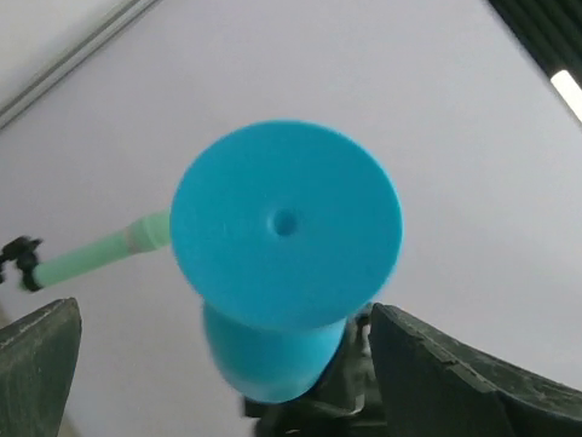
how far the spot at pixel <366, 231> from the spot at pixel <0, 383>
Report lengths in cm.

~11.3 cm

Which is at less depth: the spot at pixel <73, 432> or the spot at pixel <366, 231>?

The spot at pixel <366, 231>

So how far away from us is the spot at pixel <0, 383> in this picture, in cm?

~9.2 cm

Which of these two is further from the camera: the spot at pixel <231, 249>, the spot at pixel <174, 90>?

The spot at pixel <174, 90>

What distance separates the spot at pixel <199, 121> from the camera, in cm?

~86.8 cm

